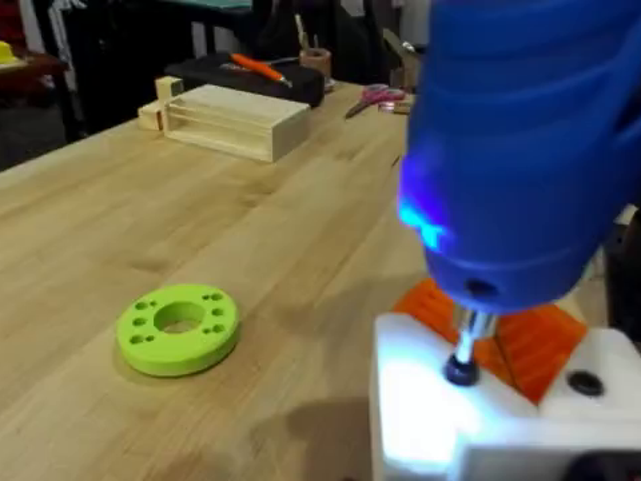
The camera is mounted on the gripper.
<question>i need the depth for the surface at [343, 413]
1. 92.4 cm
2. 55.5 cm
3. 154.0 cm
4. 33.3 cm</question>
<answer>4</answer>
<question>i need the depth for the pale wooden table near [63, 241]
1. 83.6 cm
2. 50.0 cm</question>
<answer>2</answer>
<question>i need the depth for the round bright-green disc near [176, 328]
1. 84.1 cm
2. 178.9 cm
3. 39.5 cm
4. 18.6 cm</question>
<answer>3</answer>
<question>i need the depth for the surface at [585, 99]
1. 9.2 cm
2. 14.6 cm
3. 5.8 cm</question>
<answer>1</answer>
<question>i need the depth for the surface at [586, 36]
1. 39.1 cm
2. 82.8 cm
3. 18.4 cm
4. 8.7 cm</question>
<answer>4</answer>
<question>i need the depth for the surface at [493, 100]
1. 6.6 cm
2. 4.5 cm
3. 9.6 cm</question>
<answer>3</answer>
